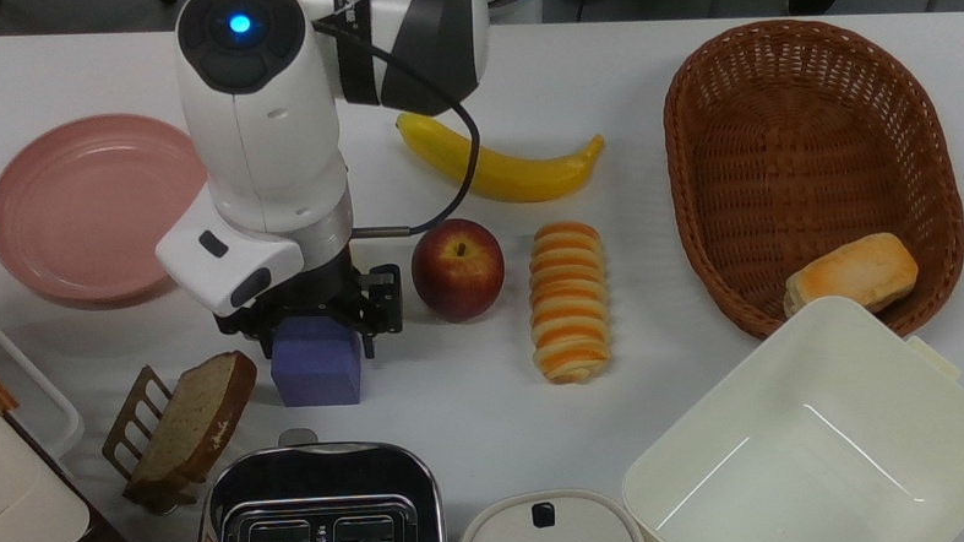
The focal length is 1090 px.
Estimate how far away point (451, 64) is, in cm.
66.8
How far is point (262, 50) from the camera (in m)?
0.58
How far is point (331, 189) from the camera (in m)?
0.69
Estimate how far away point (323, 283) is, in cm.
76.5
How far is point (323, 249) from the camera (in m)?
0.72
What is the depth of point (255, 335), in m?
0.86
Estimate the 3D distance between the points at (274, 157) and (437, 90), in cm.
11.6
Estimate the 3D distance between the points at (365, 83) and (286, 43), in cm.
9.7
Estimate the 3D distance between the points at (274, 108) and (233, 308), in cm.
15.6
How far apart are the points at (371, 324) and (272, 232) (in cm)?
18.0
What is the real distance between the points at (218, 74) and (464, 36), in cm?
15.6
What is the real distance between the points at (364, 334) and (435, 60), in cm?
26.4
